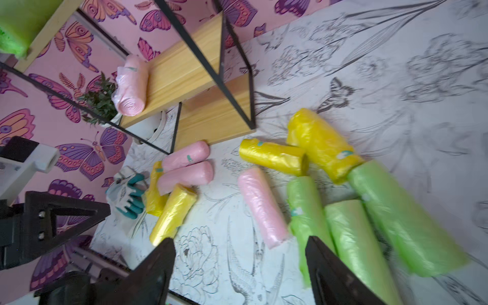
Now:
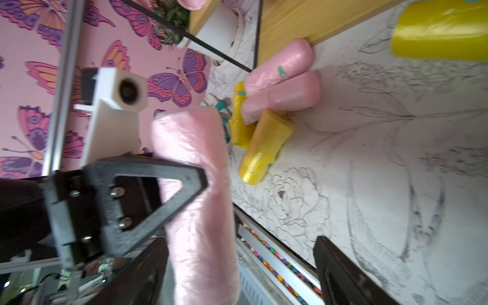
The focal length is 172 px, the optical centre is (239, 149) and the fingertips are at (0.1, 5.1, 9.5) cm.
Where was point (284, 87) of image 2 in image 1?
[190, 169]
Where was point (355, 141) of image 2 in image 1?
[230, 205]
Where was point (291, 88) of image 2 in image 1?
[195, 170]
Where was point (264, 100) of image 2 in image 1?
[176, 176]
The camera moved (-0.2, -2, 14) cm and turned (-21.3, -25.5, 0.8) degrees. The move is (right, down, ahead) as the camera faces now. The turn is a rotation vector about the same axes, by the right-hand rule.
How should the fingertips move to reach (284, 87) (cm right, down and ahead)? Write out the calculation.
Match in image 1: (190, 169)
Lens distortion: small, but non-square pixels can throw off triangulation
Depth by eye ≈ 28.4 cm
Right of the camera ≈ 7.4 cm
Down from the camera ≈ -9.6 cm
Offset = (right, down, depth) − fingertips = (7.4, -9.6, 28.4) − (0.1, 5.1, 9.5) = (7.3, -14.7, 18.9) cm
Would the fingertips close on that exact spot? no
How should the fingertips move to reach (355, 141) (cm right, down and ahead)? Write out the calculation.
Match in image 1: (230, 205)
Lens distortion: small
Without the rotation = (230, 205) rotated by (21.3, 25.5, -0.8) degrees = (310, 139)
Parallax in x = 310 − 355 = -45 px
Pixels from centre = 310 − 239 = 71 px
Depth = (focal length × move right − pixels from centre × move ahead) ÷ parallax = (172 × (-0.2) − 71 × 14) ÷ (-45) = (-34.4 − 994) ÷ (-45) = -1028.4 ÷ (-45) = 22.9 cm
Right of the camera ≈ 15.5 cm
Down from the camera ≈ -0.9 cm
Offset = (right, down, depth) − fingertips = (15.5, -0.9, 22.9) − (0.1, 5.1, 9.5) = (15.4, -6.0, 13.4) cm
Would the fingertips close on that exact spot? no
